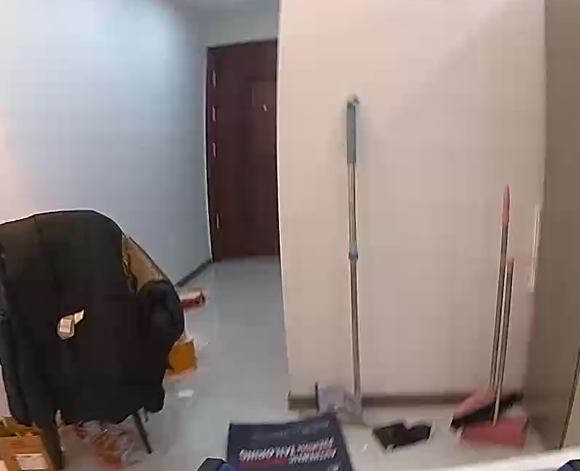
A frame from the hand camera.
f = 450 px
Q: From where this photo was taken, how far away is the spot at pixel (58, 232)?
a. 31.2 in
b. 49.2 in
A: b.
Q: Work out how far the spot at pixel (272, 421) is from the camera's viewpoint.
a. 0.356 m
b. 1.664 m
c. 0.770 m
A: b.
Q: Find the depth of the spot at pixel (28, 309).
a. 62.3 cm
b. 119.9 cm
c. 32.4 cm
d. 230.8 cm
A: b.
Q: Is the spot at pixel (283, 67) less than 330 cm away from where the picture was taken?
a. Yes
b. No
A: a.
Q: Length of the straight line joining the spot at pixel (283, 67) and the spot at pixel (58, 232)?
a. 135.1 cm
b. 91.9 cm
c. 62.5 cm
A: b.
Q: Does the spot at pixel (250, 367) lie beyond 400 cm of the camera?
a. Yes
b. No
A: b.
